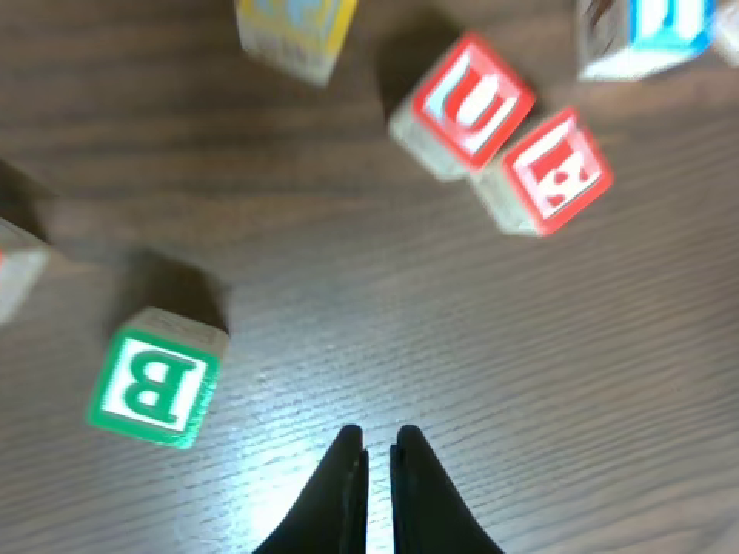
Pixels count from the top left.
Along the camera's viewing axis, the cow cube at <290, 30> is 14 cm out.
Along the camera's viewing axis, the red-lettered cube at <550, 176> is 16 cm out.
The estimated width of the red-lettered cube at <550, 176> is 4 cm.
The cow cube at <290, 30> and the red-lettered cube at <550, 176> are 9 cm apart.
